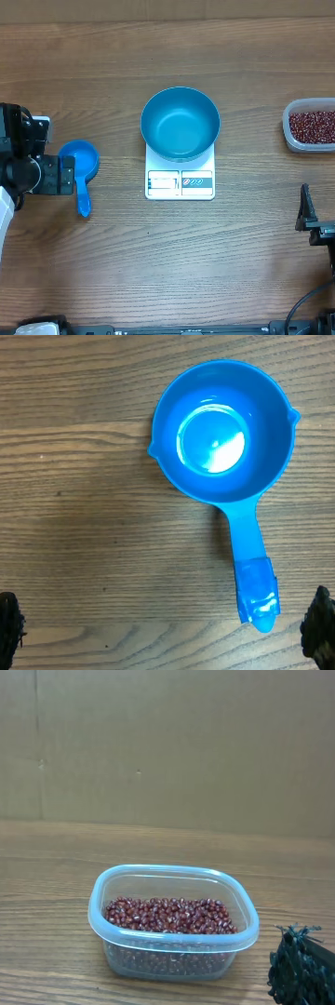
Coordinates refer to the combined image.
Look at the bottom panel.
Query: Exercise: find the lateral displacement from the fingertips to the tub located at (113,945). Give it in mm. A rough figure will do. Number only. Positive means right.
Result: -18
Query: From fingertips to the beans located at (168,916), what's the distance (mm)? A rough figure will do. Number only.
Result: 225
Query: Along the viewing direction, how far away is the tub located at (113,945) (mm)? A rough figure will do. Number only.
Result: 266
